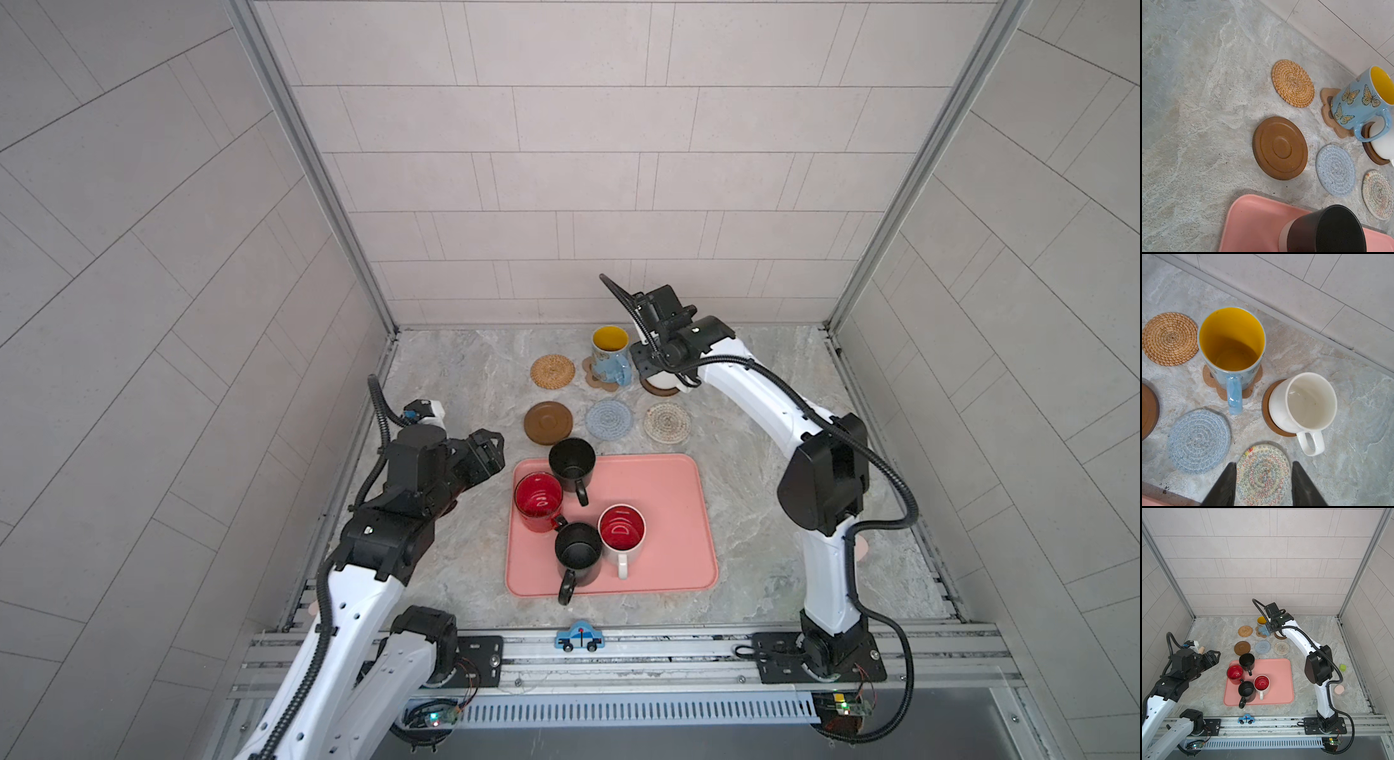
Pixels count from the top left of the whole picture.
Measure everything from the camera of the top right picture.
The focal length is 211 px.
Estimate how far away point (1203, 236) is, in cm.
27.8
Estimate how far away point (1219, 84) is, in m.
0.36
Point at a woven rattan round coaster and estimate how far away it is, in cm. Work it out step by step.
Location: (1292, 87)
Opposite edges: (1276, 62), (1309, 104)
Span in pixels = √((1309 - 1276)² + (104 - 62)²) = 53 px
Physical span ≈ 10.9 cm
Depth = focal length × physical span / span in pixels = 211 × 10.9 / 53 = 43.4 cm
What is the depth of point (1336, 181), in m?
0.43
